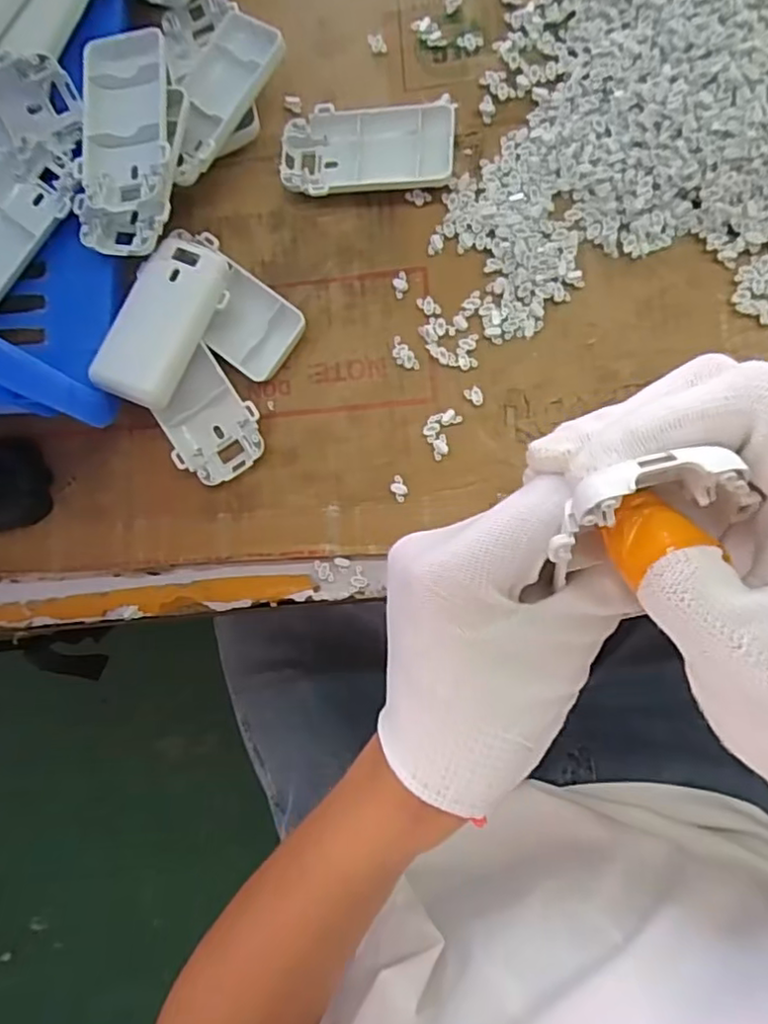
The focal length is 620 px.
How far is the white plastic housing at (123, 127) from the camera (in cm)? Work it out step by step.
Edges: (137, 29), (125, 257)
True size ~ 12.0 cm
Apparent size = sqrt((137 - 125)**2 + (257 - 29)**2) = 228 px
Distance = focal length * true size / apparent size = 620 * 12.0 / 228 = 32.6 cm
